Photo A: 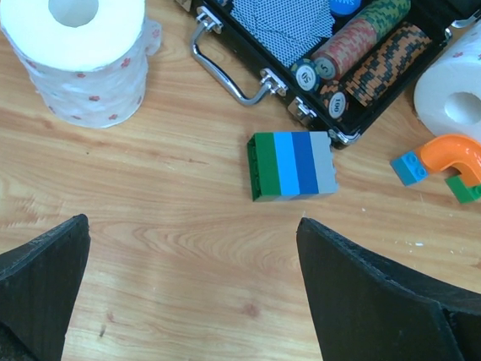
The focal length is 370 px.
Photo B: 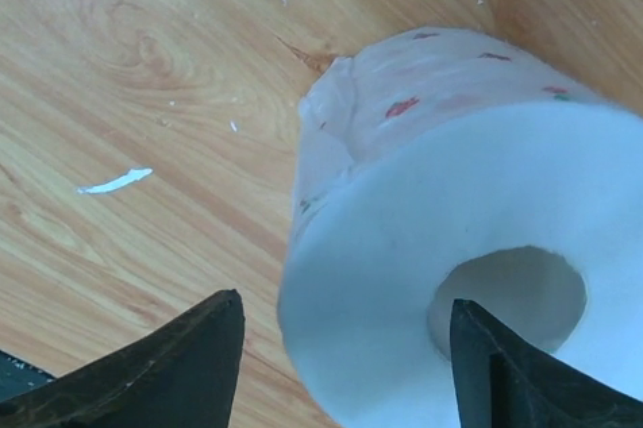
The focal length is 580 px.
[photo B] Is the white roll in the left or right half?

Right

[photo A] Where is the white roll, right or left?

Left

